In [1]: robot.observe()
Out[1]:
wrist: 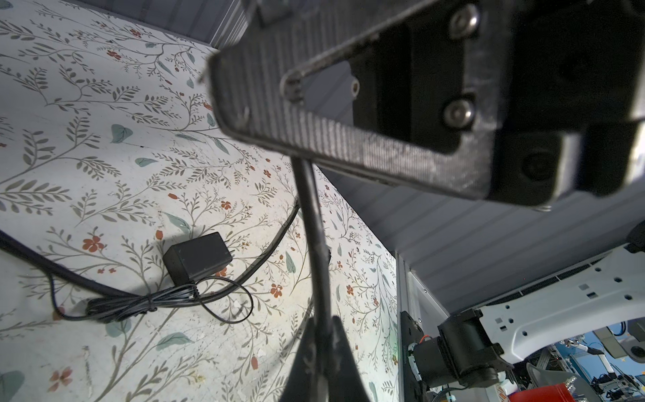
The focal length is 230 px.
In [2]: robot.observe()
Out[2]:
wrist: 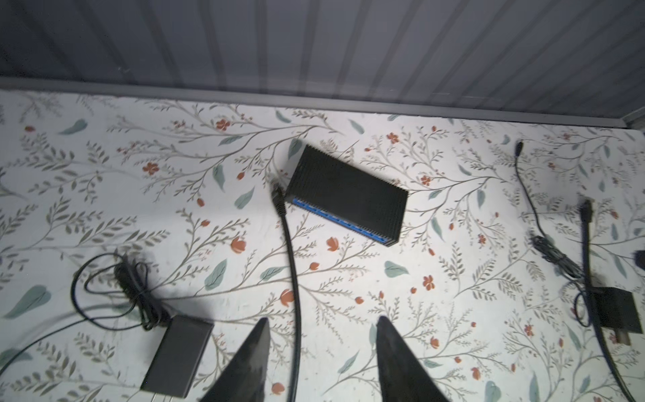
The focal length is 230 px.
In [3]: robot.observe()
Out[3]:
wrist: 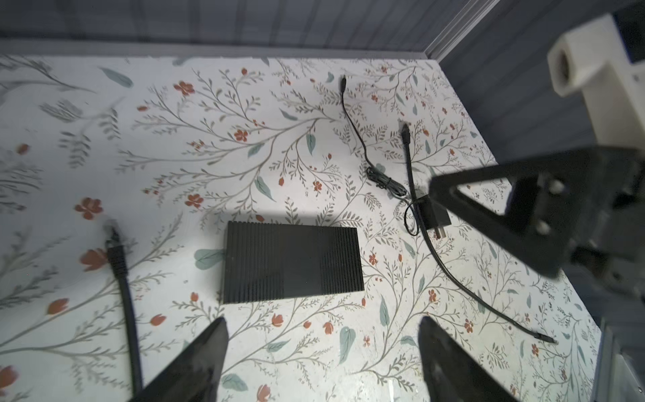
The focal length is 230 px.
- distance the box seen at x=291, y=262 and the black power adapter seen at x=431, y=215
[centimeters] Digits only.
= 23.5
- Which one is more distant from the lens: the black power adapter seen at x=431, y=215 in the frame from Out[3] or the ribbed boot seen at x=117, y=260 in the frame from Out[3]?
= black power adapter
